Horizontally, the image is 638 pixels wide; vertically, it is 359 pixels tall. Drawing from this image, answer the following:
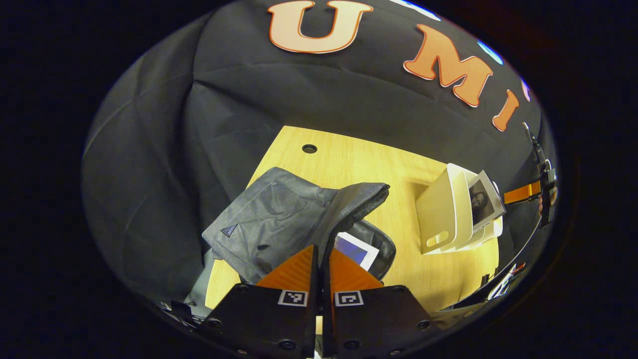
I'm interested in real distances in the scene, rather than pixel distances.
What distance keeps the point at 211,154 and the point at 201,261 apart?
75.9 centimetres

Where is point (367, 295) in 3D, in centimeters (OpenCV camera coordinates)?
(2.6, 6.7, 6.1)

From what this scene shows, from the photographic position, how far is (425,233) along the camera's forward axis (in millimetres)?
390

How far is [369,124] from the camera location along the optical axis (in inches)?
24.12

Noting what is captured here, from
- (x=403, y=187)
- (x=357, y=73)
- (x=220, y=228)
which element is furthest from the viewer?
(x=403, y=187)

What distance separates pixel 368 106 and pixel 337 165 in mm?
294

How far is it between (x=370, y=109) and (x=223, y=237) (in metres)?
0.682

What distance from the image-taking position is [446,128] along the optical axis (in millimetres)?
508

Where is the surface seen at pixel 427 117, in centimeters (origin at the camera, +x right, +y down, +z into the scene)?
(46.2, -31.1, 50.0)

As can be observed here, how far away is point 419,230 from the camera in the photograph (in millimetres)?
424

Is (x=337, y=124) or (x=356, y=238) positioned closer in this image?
(x=356, y=238)

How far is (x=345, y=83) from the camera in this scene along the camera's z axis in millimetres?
458

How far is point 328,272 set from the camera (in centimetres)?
9.4

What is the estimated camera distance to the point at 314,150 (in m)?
0.599

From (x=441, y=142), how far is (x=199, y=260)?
1.556m

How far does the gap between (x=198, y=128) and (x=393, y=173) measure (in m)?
0.900

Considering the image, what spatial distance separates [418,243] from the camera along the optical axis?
0.394 metres

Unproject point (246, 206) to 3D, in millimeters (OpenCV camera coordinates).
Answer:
(-179, 66, 371)

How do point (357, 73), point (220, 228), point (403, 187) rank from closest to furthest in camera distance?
point (220, 228) < point (357, 73) < point (403, 187)

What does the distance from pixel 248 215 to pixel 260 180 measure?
119 mm

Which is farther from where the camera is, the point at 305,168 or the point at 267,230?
the point at 305,168

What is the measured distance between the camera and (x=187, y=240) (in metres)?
0.599
